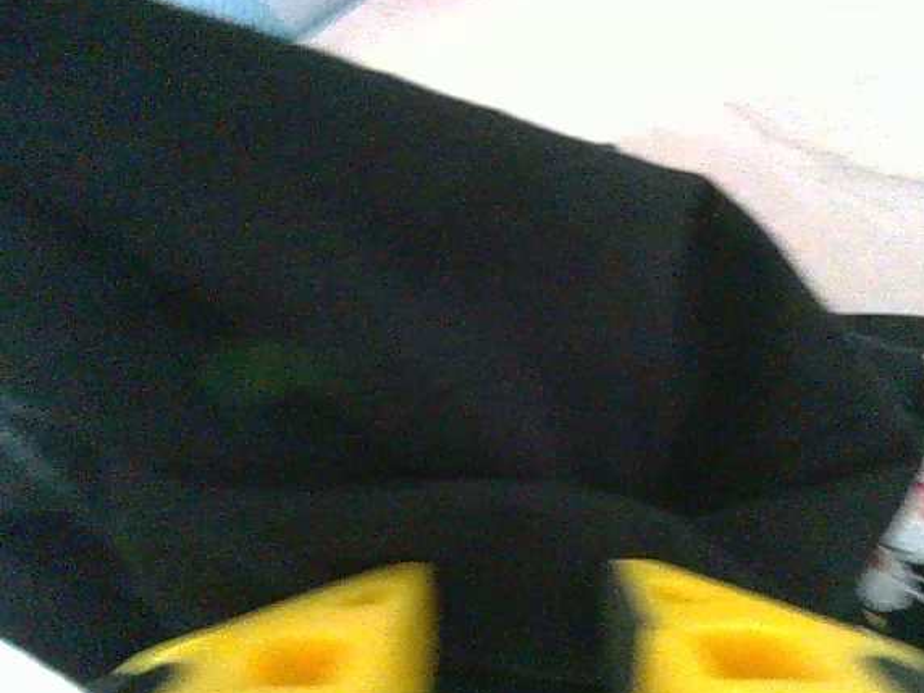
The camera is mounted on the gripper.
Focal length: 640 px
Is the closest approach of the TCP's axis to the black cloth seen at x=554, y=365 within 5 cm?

Yes

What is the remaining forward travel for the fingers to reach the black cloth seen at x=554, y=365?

The along-axis distance from the fingertips to the black cloth seen at x=554, y=365 works out to 0.026 m.

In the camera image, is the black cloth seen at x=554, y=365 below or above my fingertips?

The black cloth seen at x=554, y=365 appears above the fingertips in the camera image.

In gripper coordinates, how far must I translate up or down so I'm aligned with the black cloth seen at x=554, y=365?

For the arm to point straight at the black cloth seen at x=554, y=365, its up/down shift in the gripper's frame is 0.024 m up.

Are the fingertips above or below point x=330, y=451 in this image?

In the image, the fingertips are below point x=330, y=451.

